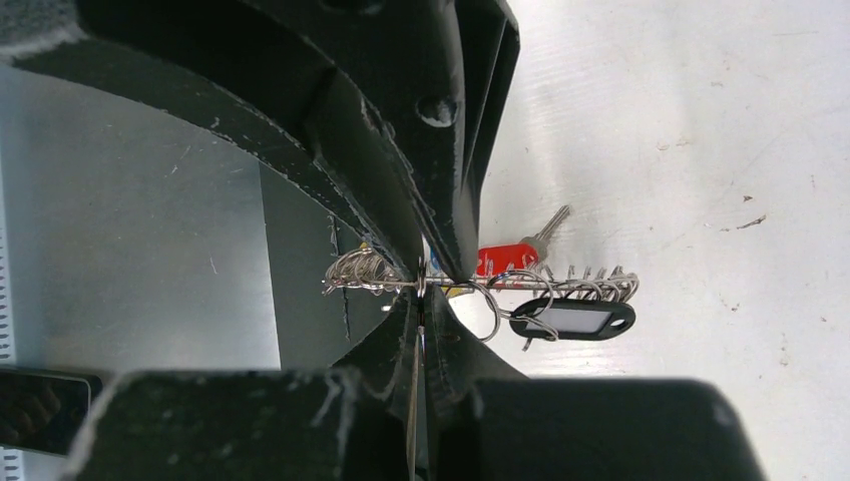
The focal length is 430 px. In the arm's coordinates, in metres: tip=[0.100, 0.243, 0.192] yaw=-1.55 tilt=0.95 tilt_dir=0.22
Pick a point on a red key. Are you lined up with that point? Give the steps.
Red key: at (514, 256)
Spot straight below the gripper: (490, 278)
Error right in the image ≈ 0.017 m
Error up in the image ≈ 0.016 m
Image right, in the arm's axes = (cos(yaw), sin(yaw)) = (cos(-1.55), sin(-1.55)) = (0.021, -1.000)
Image up, in the arm's axes = (-sin(yaw), cos(yaw)) = (1.000, 0.021)
Move = error right × image right + error up × image up = 0.017 × (0.021, -1.000) + 0.016 × (1.000, 0.021) = (0.016, -0.017) m
New position = tip + move = (0.100, 0.243) + (0.016, -0.017) = (0.116, 0.226) m
Distance to move = √(0.016² + (-0.017)²) = 0.023 m
Lined up (within 0.02 m)? 0.023 ≥ 0.02, so no
